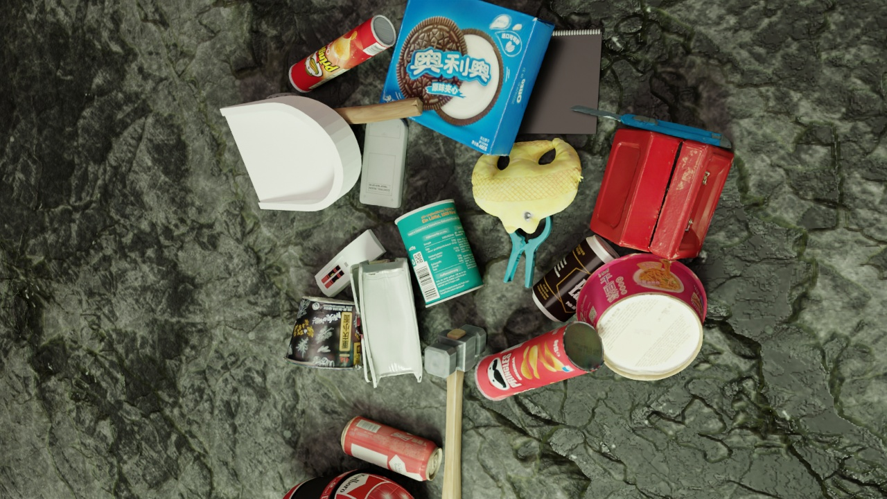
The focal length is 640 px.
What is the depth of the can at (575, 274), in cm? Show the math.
Edges: (541, 311), (610, 245)
Physical span parallel to the image plane ≈ 14.0 cm
Apparent span = sqrt((610 - 541)^2 + (311 - 245)^2) = 95 px
Depth = focal length * physical span / apparent span = 640 * 14.0 / 95 = 94.3 cm
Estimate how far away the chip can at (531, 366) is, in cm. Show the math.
Edges: (475, 382), (601, 340)
Physical span parallel to the image plane ≈ 18.9 cm
Apparent span = sqrt((601 - 475)^2 + (382 - 340)^2) = 133 px
Depth = focal length * physical span / apparent span = 640 * 18.9 / 133 = 90.9 cm
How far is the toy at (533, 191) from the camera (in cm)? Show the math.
Edges: (471, 177), (582, 177)
Physical span parallel to the image plane ≈ 16.6 cm
Apparent span = 582 - 471 = 111 px
Depth = focal length * physical span / apparent span = 640 * 16.6 / 111 = 95.7 cm
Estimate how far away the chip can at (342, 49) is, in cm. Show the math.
Edges: (292, 86), (393, 25)
Physical span parallel to the image plane ≈ 19.2 cm
Apparent span = sqrt((393 - 292)^2 + (86 - 25)^2) = 118 px
Depth = focal length * physical span / apparent span = 640 * 19.2 / 118 = 104.1 cm
